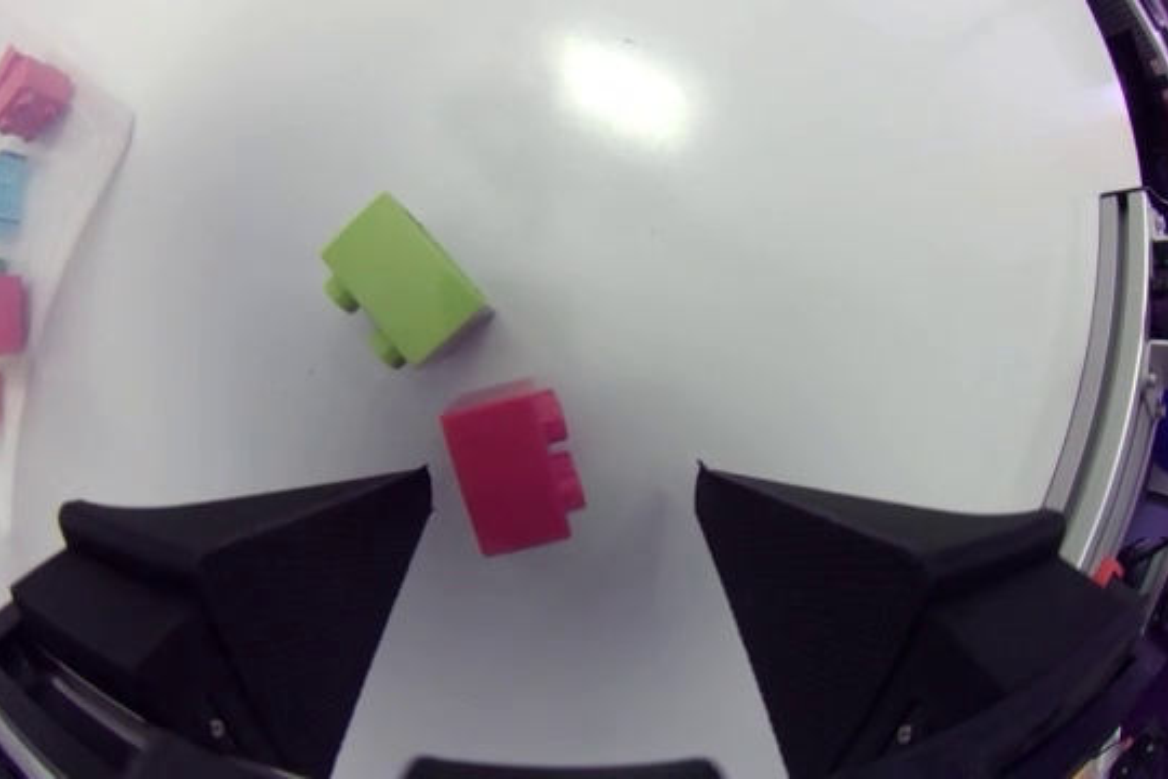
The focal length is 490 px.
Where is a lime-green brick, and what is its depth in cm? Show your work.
Pixel: (405, 282)
Endpoints: (365, 315), (442, 248)
Apparent size = √((442 - 365)² + (315 - 248)²) = 102 px
Real size ≈ 2.0 cm
Distance = focal length · real size / apparent size = 490 · 2.0 / 102 = 9.6 cm
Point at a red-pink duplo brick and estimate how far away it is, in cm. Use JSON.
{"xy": [513, 468], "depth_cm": 9.5}
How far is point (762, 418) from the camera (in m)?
0.130
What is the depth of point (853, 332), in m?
0.131
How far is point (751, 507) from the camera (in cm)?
8.3
